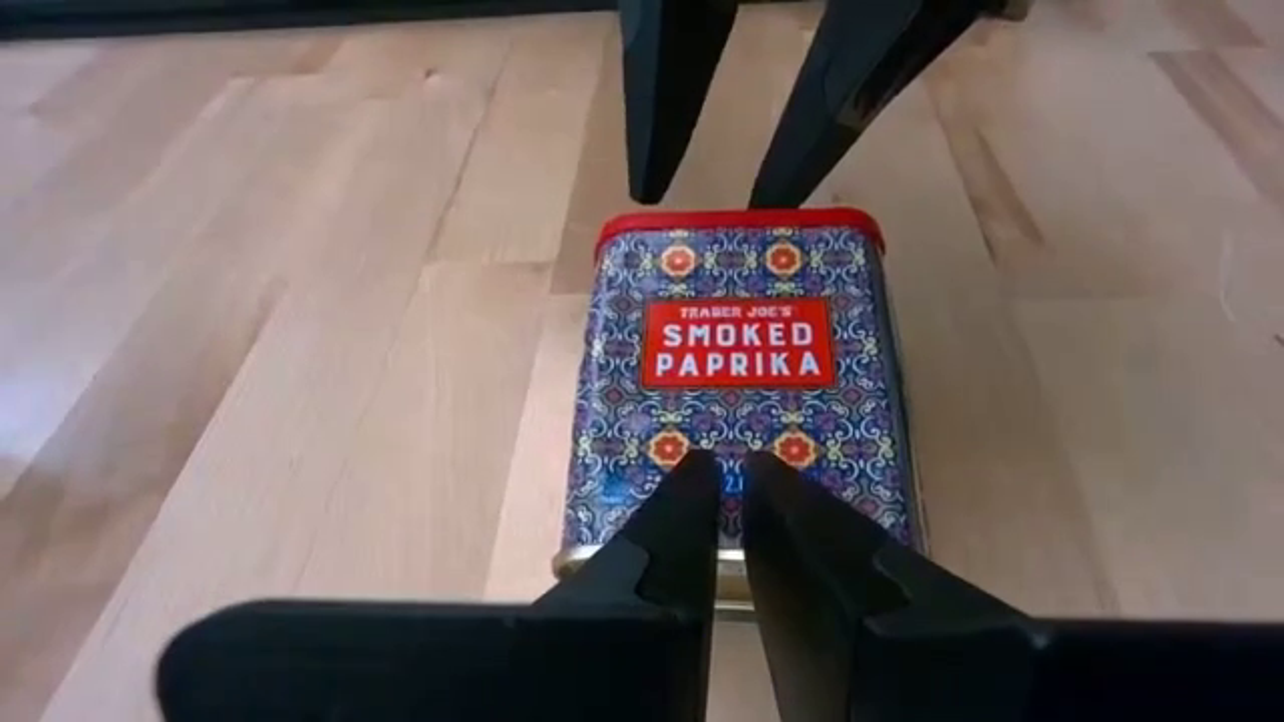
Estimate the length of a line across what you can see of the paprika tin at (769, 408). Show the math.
Real size ≈ 5.6 cm
Edges: (576, 414), (901, 405)
Size in pixels = sqrt((901 - 576)^2 + (414 - 405)^2) = 325 px
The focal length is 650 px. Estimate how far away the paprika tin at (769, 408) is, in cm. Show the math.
Distance from the camera = focal length * real size / size in pixels = 650 * 5.6 / 325 = 11.2 cm
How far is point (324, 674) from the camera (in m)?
0.036
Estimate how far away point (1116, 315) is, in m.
0.176
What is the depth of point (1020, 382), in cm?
16.6
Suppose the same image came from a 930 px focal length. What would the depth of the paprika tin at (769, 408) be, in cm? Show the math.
Distance from the camera = focal length * real size / size in pixels = 930 * 5.6 / 325 = 16.0 cm
